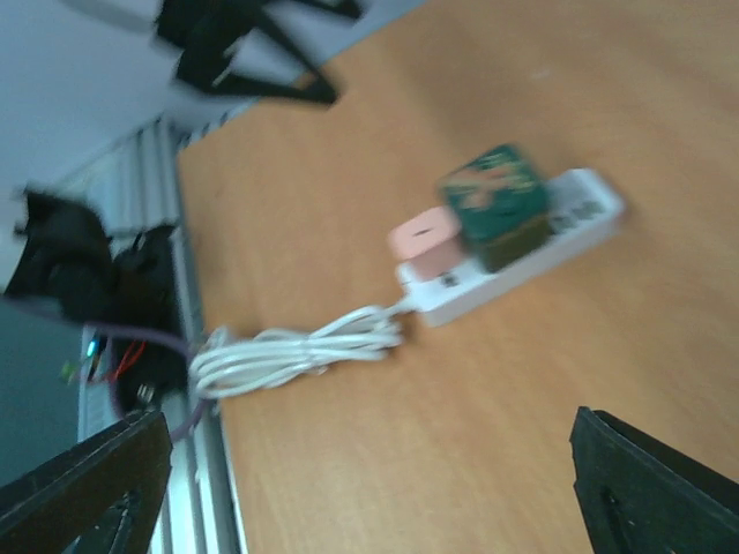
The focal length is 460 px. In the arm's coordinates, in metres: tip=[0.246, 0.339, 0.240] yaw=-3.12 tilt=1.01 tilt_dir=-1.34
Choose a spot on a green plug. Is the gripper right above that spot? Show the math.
Green plug: at (494, 196)
Going straight down, the gripper lands at: (487, 500)
Error right in the picture ≈ 0.034 m
Error up in the picture ≈ 0.158 m
Picture right, in the arm's axes = (cos(yaw), sin(yaw)) = (cos(-3.12), sin(-3.12)) = (-1.000, -0.022)
Picture up, in the arm's axes = (-sin(yaw), cos(yaw)) = (0.022, -1.000)
Move = error right * picture right + error up * picture up = 0.034 * (-1.000, -0.022) + 0.158 * (0.022, -1.000) = (-0.031, -0.159) m
Target = tip + move = (0.246, 0.339) + (-0.031, -0.159) = (0.215, 0.180) m
Distance to move = sqrt((-0.031)^2 + (-0.159)^2) = 0.162 m
Lined up (within 0.02 m)? 0.162 >= 0.02, so no
